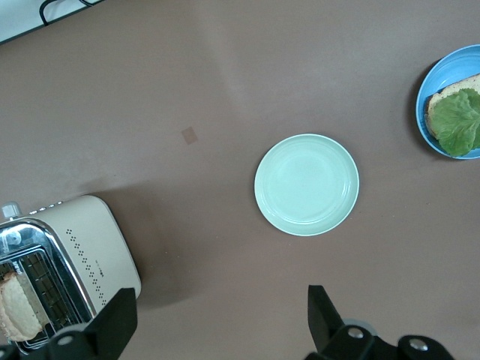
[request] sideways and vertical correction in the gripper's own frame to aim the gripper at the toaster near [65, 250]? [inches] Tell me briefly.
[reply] Go 10.2 inches left and 2.6 inches down.
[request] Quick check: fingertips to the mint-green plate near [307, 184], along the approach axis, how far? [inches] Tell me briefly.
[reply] About 16.2 inches.
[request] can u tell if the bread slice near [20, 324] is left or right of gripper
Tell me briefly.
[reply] Left.
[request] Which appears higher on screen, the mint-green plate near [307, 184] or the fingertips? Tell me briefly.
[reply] The mint-green plate near [307, 184] is higher in the image.
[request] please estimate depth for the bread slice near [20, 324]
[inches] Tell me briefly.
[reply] About 16.6 inches.
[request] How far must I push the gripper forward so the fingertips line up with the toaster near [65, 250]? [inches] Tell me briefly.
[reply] 10.7 inches.
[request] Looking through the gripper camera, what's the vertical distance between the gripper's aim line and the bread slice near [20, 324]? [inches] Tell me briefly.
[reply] Jog 6.5 inches down.
